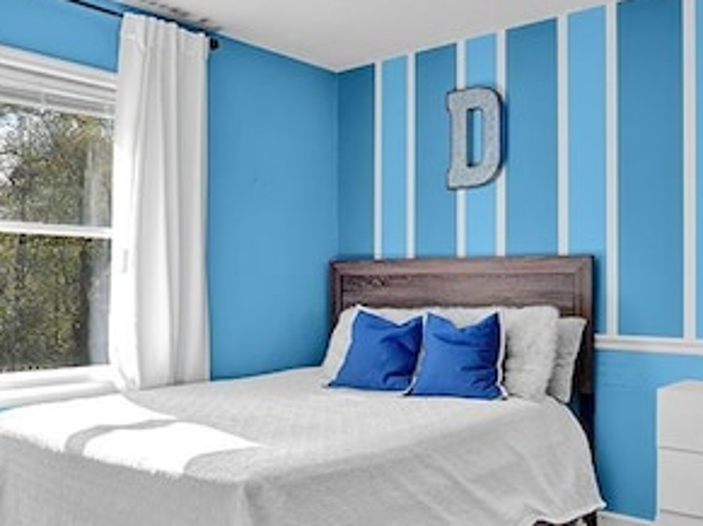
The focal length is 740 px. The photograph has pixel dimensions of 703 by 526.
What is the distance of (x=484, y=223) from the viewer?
3.99 meters

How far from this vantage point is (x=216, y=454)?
81.9 inches

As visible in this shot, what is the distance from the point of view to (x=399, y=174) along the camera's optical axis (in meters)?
4.36

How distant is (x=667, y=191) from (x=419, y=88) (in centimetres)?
153

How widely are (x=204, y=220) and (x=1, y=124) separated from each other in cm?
103

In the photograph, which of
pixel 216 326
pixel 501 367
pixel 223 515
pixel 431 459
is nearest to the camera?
pixel 223 515

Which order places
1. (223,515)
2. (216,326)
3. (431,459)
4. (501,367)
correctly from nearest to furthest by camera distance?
(223,515), (431,459), (501,367), (216,326)

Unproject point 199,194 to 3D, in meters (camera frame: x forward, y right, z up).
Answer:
(3.72, -0.76, 0.34)

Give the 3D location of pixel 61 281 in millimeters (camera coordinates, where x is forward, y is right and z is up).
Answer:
(3359, -1325, -88)

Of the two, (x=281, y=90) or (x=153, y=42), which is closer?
(x=153, y=42)

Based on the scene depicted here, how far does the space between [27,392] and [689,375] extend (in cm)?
287

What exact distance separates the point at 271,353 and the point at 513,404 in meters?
1.67

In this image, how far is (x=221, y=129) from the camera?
4.02 m

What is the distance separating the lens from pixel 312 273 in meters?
4.52

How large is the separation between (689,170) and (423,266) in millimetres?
1421

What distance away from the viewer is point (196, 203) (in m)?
3.71

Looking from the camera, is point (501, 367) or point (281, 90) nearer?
point (501, 367)

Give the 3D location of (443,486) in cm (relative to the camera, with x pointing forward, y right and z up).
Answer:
(242, 30, -74)

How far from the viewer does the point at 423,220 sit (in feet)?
13.9

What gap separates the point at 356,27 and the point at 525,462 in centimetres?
234

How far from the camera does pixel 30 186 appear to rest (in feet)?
10.7

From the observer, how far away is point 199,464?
6.55ft
